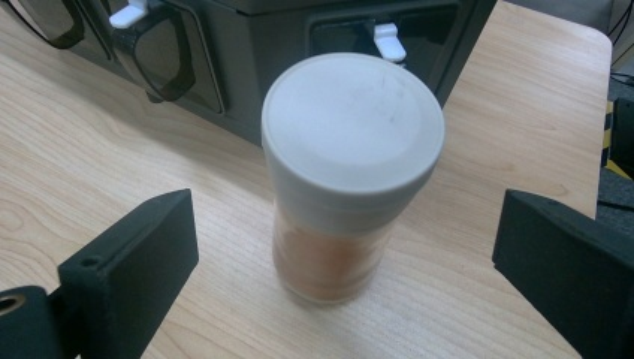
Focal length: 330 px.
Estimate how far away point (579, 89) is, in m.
0.289
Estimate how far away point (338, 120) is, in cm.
9.1
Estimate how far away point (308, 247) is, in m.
0.121
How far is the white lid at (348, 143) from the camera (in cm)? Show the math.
True size ≈ 4.8 cm
Opposite edges: (263, 143), (441, 143)
Size in pixels = 441 - 263 = 178 px
Depth = focal length · true size / size in pixels = 330 · 4.8 / 178 = 8.9 cm
